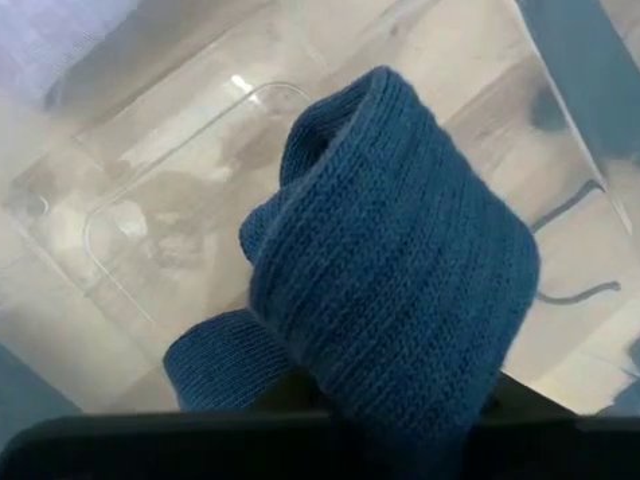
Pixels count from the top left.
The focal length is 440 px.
the blue knit cloth at pixel x=398, y=254 distance from pixel x=507, y=65 = 15.8 centimeters
Euclidean distance pixel x=84, y=194 to pixel x=258, y=191 = 7.1 centimeters
range to pixel x=490, y=139 = 19.4 centimeters
